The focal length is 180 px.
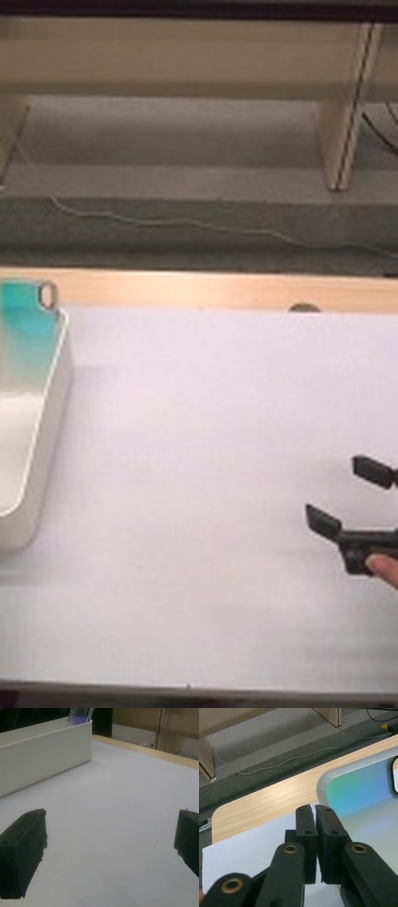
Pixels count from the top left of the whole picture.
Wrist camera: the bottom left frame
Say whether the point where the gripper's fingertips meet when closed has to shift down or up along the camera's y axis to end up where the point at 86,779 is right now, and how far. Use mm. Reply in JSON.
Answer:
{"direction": "up", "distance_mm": 68}

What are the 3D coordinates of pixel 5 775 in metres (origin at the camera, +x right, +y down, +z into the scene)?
(-0.174, -0.059, 0.327)

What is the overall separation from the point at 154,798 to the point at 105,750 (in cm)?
24.7

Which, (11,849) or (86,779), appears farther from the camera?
(86,779)

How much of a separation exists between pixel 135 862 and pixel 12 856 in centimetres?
18.3

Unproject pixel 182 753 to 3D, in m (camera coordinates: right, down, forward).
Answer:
(0.990, -0.647, 2.166)

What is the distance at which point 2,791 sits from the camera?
1.107 feet

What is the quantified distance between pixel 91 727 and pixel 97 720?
988mm

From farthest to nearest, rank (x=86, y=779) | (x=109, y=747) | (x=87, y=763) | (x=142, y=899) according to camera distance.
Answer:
(x=109, y=747), (x=87, y=763), (x=86, y=779), (x=142, y=899)

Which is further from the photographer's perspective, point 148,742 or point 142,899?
point 148,742

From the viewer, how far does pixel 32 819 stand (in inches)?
3.17

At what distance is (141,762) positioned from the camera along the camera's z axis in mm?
440

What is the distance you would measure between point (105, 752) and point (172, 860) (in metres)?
0.36

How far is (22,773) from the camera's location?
0.35 m

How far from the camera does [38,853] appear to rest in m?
0.08

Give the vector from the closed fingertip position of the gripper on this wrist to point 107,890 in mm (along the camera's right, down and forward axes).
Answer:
(3, 84, 83)

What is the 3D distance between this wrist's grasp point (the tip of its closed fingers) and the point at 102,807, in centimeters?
19.6

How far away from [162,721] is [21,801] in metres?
1.69

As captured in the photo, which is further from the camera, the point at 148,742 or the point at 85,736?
the point at 148,742

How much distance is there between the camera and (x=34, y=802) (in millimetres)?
327

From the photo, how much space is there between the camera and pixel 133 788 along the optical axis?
1.147 ft

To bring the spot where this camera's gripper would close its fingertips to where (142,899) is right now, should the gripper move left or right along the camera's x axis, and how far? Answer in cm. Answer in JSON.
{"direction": "right", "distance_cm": 3.9}

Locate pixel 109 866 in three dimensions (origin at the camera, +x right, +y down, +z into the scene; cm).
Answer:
(1.2, 7.2, 21.9)

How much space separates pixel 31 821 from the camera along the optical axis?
0.08 m

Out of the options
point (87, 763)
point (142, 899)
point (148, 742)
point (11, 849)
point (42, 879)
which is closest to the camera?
point (11, 849)

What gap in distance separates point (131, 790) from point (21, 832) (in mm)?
293

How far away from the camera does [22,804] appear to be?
325mm
